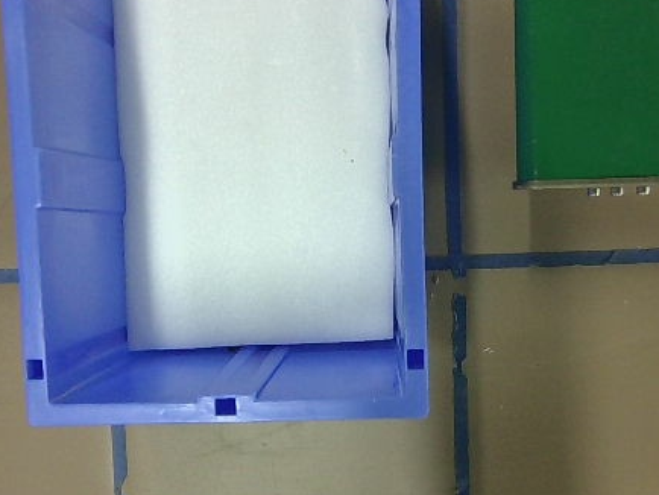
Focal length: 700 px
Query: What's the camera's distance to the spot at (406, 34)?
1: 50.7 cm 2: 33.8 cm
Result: 2: 33.8 cm
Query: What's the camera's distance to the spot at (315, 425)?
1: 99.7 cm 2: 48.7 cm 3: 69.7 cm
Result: 2: 48.7 cm
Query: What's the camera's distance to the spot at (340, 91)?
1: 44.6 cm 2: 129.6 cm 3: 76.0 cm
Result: 1: 44.6 cm
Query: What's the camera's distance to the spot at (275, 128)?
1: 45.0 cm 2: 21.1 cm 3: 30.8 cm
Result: 1: 45.0 cm
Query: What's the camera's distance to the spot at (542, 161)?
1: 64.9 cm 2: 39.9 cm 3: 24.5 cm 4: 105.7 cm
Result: 2: 39.9 cm
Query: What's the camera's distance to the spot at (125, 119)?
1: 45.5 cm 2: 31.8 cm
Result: 1: 45.5 cm
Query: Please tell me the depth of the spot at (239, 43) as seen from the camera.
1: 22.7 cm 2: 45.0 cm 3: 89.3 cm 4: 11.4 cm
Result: 2: 45.0 cm
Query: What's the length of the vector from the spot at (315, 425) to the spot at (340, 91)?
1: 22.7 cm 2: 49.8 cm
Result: 1: 22.7 cm
